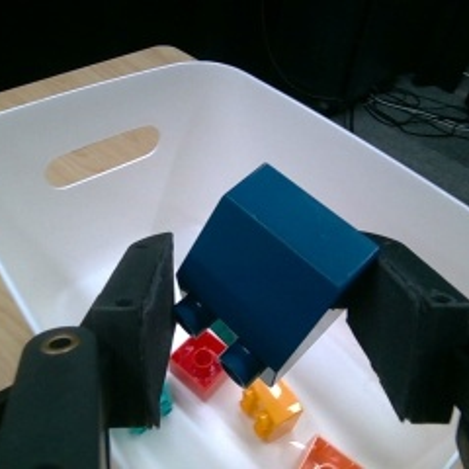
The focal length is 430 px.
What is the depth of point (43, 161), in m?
0.251
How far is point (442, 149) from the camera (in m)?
1.700
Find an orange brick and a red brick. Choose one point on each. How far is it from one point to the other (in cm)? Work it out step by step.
Orange brick: at (272, 409), depth ~ 24.4 cm
Red brick: at (200, 360), depth ~ 26.7 cm
Gap across the image ~ 4.8 cm
Depth gap = 26.7 - 24.4 = 2.3 cm
Distance = sqrt(gap across the image**2 + depth gap**2) = sqrt(4.8**2 + 2.3**2) = 5.3 cm
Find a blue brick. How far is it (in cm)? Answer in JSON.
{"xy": [274, 258], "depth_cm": 8.6}
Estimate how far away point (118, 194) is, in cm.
30.7
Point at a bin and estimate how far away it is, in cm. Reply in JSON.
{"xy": [59, 235], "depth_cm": 29.0}
